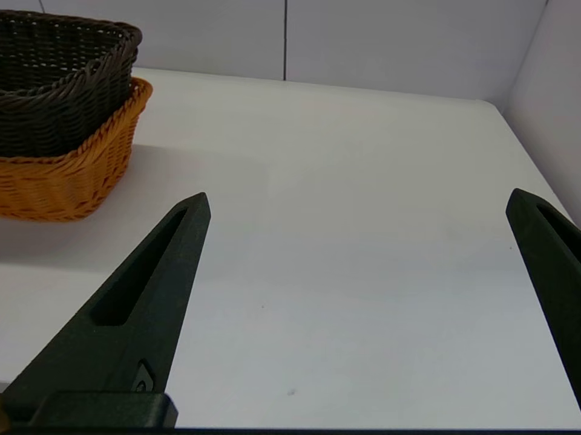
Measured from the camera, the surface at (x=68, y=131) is 35.5 cm away.
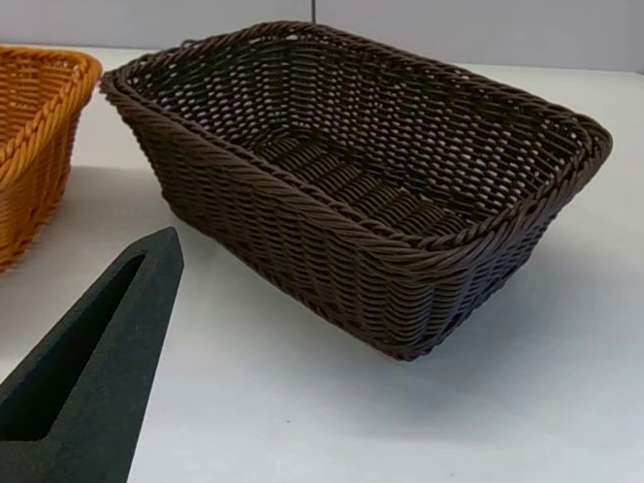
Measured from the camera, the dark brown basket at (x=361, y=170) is 51.6 cm away.
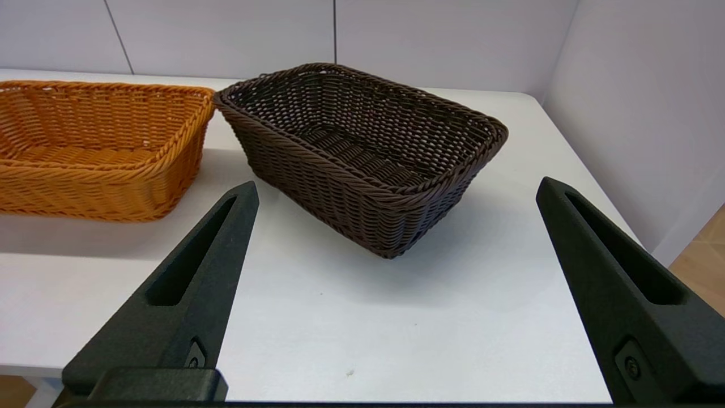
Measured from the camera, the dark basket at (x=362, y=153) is 50.1 cm away.
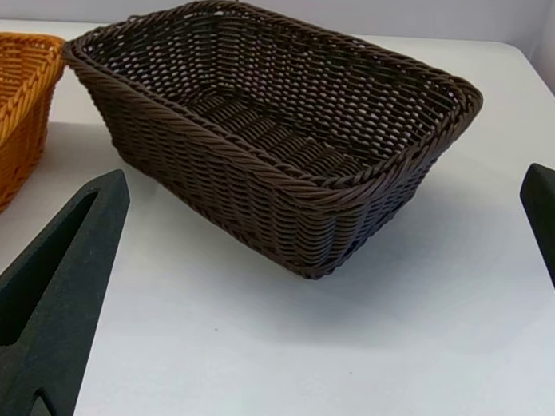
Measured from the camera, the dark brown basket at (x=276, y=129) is 50.1 cm away.
